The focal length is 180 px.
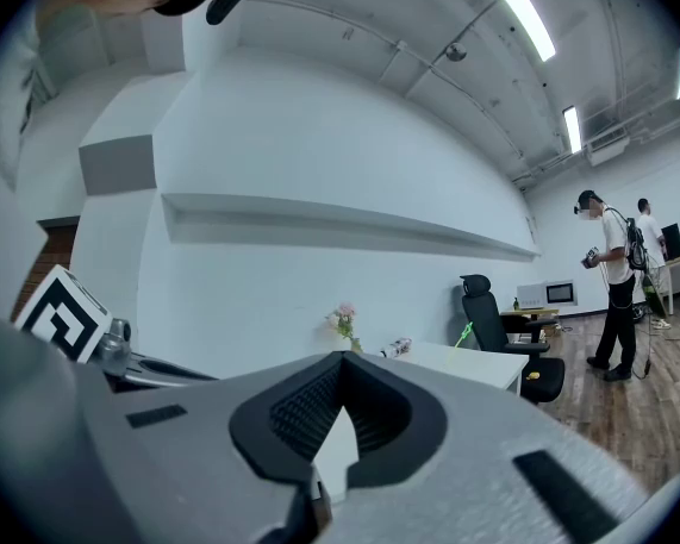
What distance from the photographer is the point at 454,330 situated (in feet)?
3.925

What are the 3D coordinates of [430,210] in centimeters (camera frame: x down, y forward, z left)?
(-41.0, 108.0, -60.4)

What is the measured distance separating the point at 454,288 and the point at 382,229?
30.52 inches

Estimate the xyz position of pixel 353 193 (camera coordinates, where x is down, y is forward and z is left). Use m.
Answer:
(-0.394, 0.851, -0.065)

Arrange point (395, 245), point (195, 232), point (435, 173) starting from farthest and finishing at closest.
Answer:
point (435, 173), point (395, 245), point (195, 232)

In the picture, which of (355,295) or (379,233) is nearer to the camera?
(355,295)

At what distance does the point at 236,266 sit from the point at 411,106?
230.5cm

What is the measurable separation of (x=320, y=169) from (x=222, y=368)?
1.014 metres

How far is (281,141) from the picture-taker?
762 millimetres

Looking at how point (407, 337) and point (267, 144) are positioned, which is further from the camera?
point (407, 337)

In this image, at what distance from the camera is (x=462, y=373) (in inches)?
20.71

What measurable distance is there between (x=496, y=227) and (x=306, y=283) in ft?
6.798

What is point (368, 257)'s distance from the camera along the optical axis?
3.307 ft

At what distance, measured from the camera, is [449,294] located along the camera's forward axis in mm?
1243

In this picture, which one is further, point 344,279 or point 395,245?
point 395,245

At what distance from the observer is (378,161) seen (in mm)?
990

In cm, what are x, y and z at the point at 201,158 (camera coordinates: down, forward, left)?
(-49.0, 59.1, 61.0)

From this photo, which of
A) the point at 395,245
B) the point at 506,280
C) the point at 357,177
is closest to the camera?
the point at 357,177

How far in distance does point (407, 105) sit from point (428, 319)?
215.2cm

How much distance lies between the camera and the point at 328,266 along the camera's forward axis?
0.901 meters

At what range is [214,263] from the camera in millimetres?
693

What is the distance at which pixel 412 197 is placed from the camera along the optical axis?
3.387 feet

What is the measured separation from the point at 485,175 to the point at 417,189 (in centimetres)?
181.5
